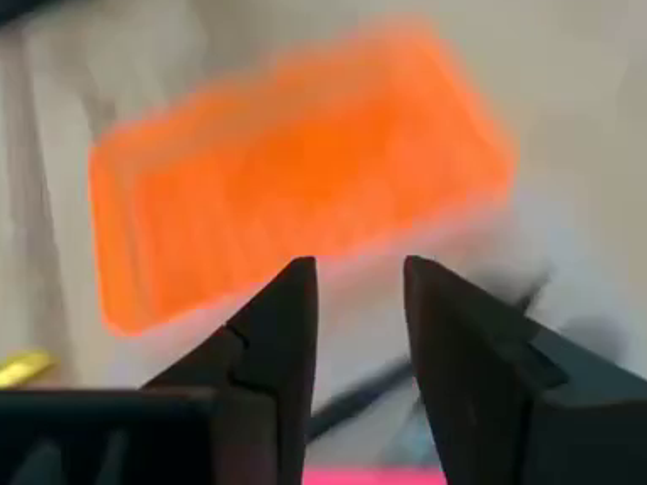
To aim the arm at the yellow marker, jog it 6 in to the left and 5 in down.
